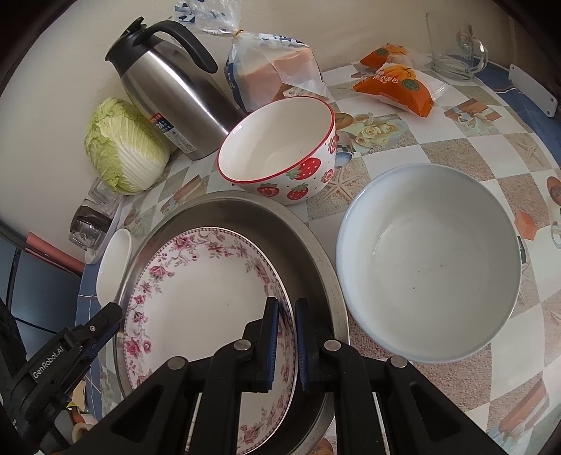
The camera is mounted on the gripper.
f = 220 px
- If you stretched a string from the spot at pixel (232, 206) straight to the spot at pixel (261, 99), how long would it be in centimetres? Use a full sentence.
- As the crow flies, the spot at pixel (232, 206) to the spot at pixel (261, 99) is 17.0 centimeters.
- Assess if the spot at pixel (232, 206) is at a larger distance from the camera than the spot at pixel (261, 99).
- no
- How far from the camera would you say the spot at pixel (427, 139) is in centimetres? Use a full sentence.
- Along the camera's viewing axis, the spot at pixel (427, 139) is 17.0 centimeters out.
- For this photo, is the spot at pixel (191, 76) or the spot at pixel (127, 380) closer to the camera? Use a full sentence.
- Of the two, the spot at pixel (191, 76) and the spot at pixel (127, 380), the one nearest the camera is the spot at pixel (127, 380).
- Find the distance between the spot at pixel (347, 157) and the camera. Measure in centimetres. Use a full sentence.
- From where the picture was taken, the spot at pixel (347, 157) is about 20.2 centimeters away.
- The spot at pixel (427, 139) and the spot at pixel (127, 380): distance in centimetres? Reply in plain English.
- Straight-line distance, the spot at pixel (427, 139) to the spot at pixel (127, 380): 38.9 centimeters.
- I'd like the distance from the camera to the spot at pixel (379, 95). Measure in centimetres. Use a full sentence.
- The camera is separated from the spot at pixel (379, 95) by 19.9 centimeters.
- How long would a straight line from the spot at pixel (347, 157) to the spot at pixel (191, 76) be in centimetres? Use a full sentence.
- The segment joining the spot at pixel (347, 157) and the spot at pixel (191, 76) has a length of 25.6 centimeters.
